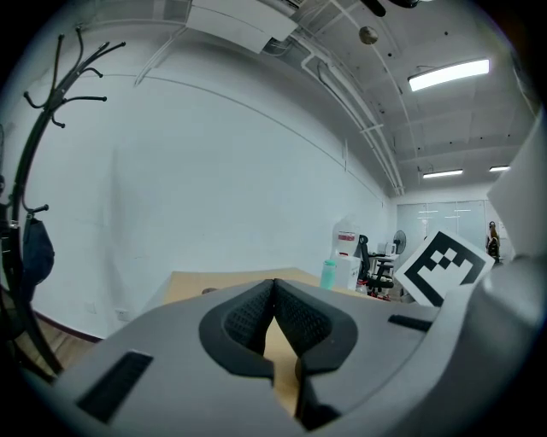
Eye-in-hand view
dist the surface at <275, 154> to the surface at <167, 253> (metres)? approximately 1.177 metres
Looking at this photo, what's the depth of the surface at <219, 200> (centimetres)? approximately 87.7 centimetres
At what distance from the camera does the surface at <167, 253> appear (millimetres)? approximately 677 millimetres
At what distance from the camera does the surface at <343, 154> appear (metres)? approximately 1.877 metres
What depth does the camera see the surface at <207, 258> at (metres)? approximately 0.819 metres
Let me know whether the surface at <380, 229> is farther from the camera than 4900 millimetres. no
